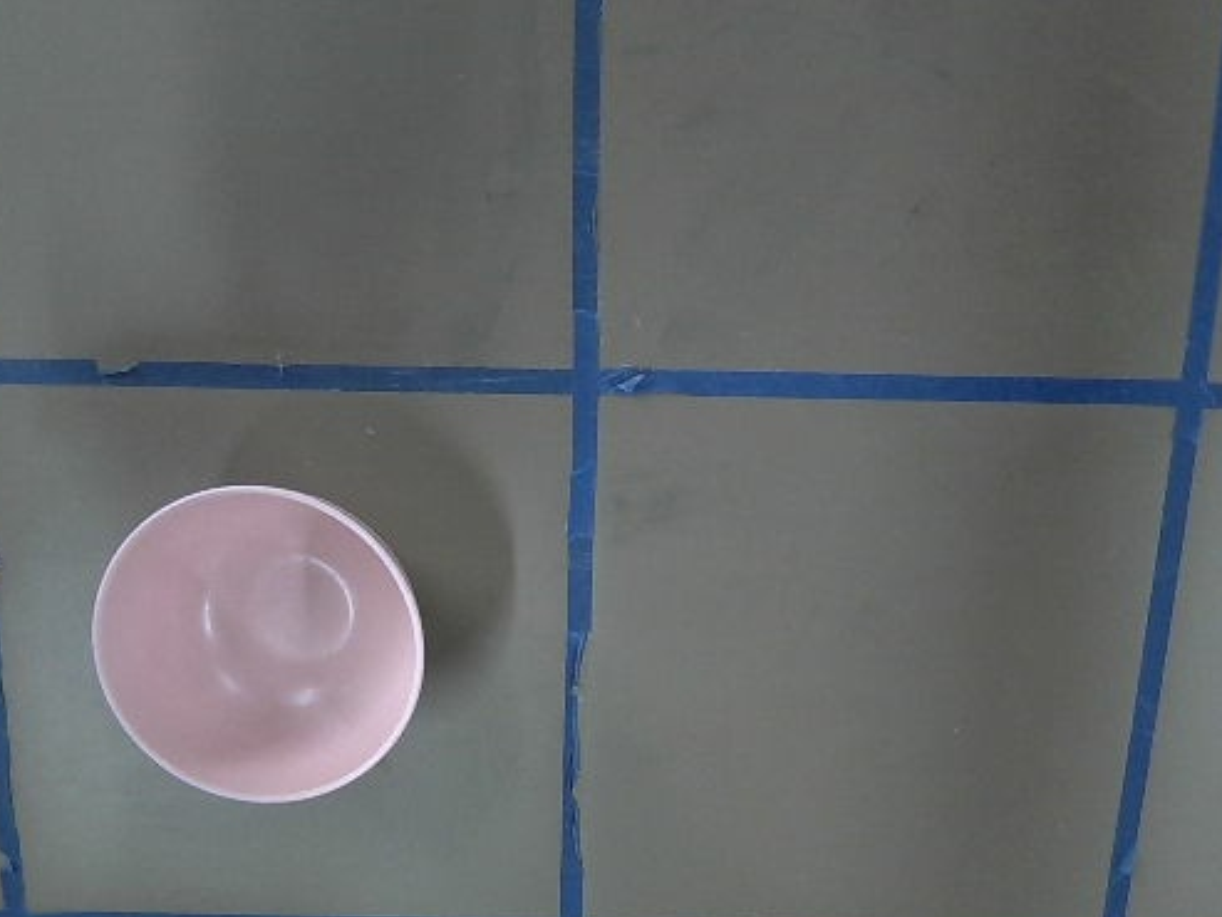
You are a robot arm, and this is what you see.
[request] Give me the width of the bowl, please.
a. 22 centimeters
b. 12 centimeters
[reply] b.
